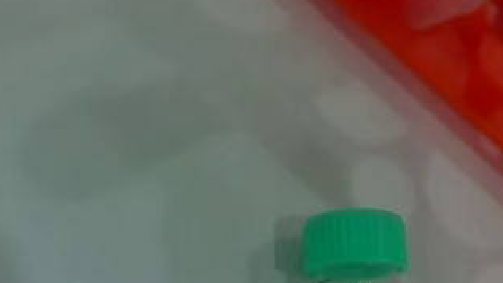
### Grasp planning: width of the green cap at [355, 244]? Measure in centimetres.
My estimate is 1.9cm.

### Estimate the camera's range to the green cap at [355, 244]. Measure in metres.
0.187m, roughly.

